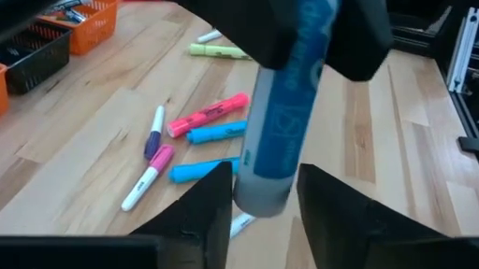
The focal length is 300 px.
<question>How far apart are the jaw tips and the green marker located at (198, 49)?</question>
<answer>About 423 millimetres.</answer>
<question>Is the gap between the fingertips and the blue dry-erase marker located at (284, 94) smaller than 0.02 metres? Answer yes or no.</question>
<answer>No</answer>
